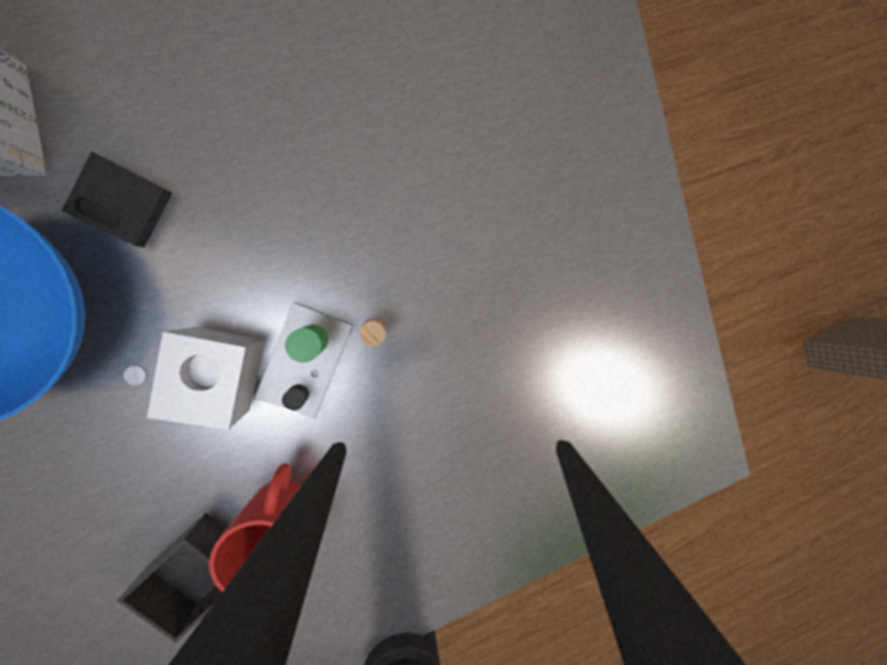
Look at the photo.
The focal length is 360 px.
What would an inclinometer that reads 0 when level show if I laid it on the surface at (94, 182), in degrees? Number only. 0
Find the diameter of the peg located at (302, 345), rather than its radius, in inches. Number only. 1.2
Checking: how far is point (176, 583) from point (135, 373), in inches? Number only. 8.6
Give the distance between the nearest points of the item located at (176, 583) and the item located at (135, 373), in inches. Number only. 5.7
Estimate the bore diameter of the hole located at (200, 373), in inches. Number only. 1.3
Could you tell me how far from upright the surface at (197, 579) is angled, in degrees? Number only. 90
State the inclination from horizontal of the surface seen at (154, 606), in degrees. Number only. 90
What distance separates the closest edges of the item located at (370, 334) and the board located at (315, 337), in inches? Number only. 0.4
